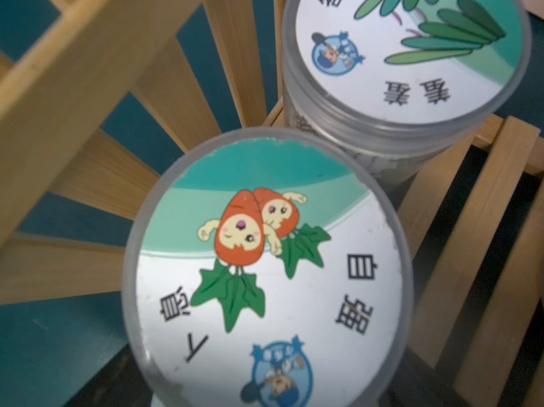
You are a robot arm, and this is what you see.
Q1. Should the TCP slide left or right to align with the leaf jar at (405, 45)? Reply in plain English.
A1. For the leaf jar at (405, 45), it's right.

Q2. End effector frame, image vertical: up or down toward the leaf jar at (405, 45)? Reply in plain English.
A2. It's up.

Q3. How much does the wrist need to advance for the fingertips to be even with the leaf jar at (405, 45)? Reply in plain English.
A3. Around 39mm to go.

